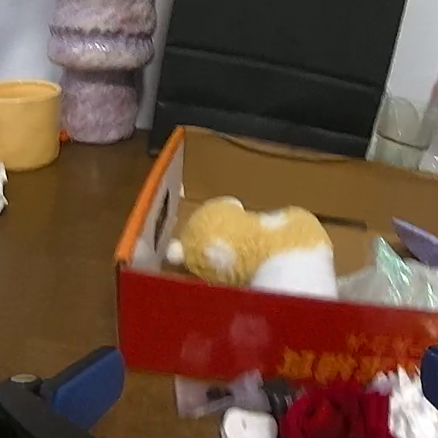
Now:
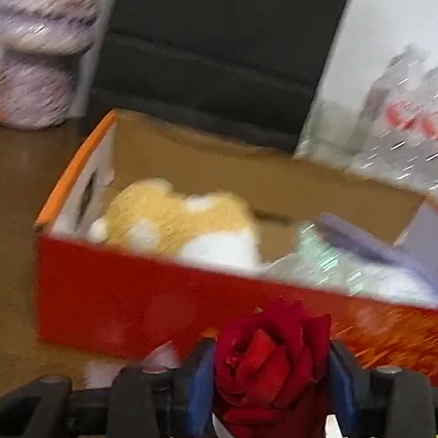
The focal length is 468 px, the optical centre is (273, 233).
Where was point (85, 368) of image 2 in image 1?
[169, 391]
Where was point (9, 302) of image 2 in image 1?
[90, 328]
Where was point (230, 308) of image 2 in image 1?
[309, 329]
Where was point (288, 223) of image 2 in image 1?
[365, 229]
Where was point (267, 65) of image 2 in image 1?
[330, 68]
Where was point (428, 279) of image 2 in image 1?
out of view
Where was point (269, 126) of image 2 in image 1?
[338, 129]
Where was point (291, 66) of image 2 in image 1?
[355, 67]
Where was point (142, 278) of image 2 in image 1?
[222, 306]
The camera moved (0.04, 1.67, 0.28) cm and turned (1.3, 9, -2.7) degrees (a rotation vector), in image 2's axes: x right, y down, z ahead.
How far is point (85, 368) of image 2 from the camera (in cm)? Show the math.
In image 1: (169, 391)
Lens distortion: too large to triangulate
Depth ~ 22.0 cm
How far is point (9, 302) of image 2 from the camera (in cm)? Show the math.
In image 1: (90, 328)
Lens distortion: too large to triangulate
Depth ~ 24.1 cm
